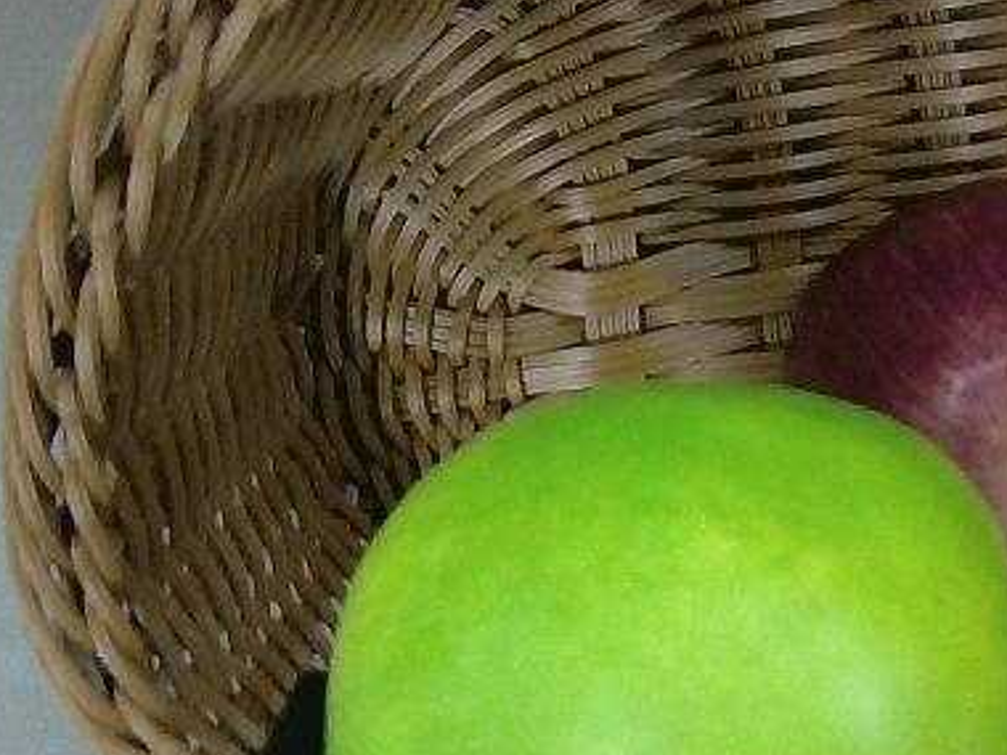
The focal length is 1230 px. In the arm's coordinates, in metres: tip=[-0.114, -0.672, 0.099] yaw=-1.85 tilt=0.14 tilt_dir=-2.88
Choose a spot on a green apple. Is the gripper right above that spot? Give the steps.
Green apple: pixel (682, 642)
Spot straight below the gripper: (587, 451)
Gap right in the image ≈ -0.002 m
Gap up in the image ≈ 0.031 m (measured in the arm's xy plane; from this camera angle, the point appears below the landing spot)
Image right, in the arm's axes = (cos(yaw), sin(yaw)) = (cos(-1.85), sin(-1.85)) = (-0.276, -0.961)
Image up, in the arm's axes = (-sin(yaw), cos(yaw)) = (0.961, -0.276)
Move = gap right * image right + gap up * image up = -0.002 * (-0.276, -0.961) + 0.031 * (0.961, -0.276) = (0.030, -0.007) m
Goal = tip + move = (-0.114, -0.672) + (0.030, -0.007) = (-0.084, -0.679) m
Length of the move = sqrt(0.030^2 + (-0.007)^2) = 0.031 m
Lined up (within 0.02 m)? 0.031 >= 0.02, so no
